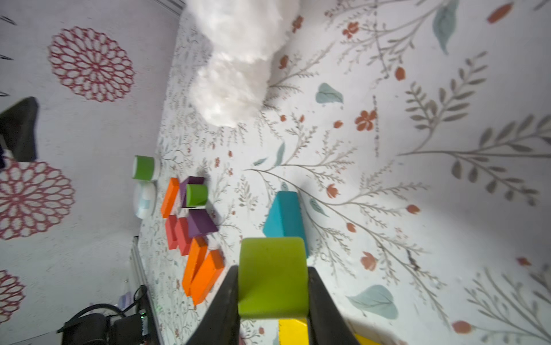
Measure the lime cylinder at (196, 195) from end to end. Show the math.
Actual span ≈ 3.3 cm
Edges: (196, 184), (196, 205)
Apparent span = 205 − 184 = 21 px
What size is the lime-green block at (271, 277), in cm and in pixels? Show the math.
Actual span ≈ 3.0 cm
Edges: (237, 278), (307, 277)
Apparent span = √((307 − 237)² + (278 − 277)²) = 70 px
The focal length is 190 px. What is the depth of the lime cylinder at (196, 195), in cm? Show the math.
Distance from the camera = focal length × actual span ÷ apparent span = 190 × 3.3 ÷ 21 = 29.9 cm
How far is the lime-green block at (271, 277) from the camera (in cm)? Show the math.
Distance from the camera = focal length × actual span ÷ apparent span = 190 × 3.0 ÷ 70 = 8.1 cm
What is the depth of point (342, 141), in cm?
16.7
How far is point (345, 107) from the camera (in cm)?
16.8
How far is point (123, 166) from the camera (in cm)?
62.0
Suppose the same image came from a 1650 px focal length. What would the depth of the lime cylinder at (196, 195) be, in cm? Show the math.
Distance from the camera = focal length × actual span ÷ apparent span = 1650 × 3.3 ÷ 21 = 259.3 cm
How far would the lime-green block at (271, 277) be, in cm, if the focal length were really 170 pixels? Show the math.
Distance from the camera = focal length × actual span ÷ apparent span = 170 × 3.0 ÷ 70 = 7.3 cm
